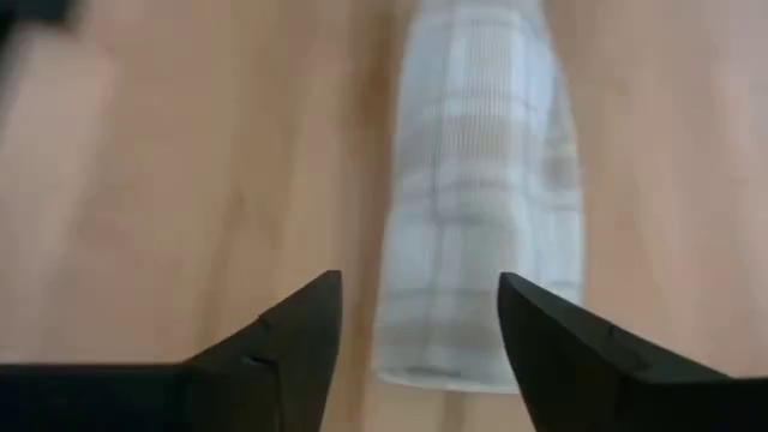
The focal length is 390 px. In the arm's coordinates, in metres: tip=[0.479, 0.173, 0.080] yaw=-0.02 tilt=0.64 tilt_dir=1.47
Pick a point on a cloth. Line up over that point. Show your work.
Cloth: pixel (484, 221)
Where the gripper would land: (404, 297)
Gap right in the image: about 0.030 m
Gap up in the image: about 0.029 m
Image right, in the arm's axes = (cos(yaw), sin(yaw)) = (cos(-0.02), sin(-0.02)) = (1.000, -0.020)
Image up, in the arm's axes = (-sin(yaw), cos(yaw)) = (0.020, 1.000)
Move = gap right * image right + gap up * image up = 0.030 * (1.000, -0.020) + 0.029 * (0.020, 1.000) = (0.031, 0.028) m
Target = tip + move = (0.479, 0.173) + (0.031, 0.028) = (0.510, 0.201) m
Distance to move = sqrt(0.031^2 + 0.028^2) = 0.042 m
Lined up to begin with (within 0.02 m)? 0.042 >= 0.02, so no
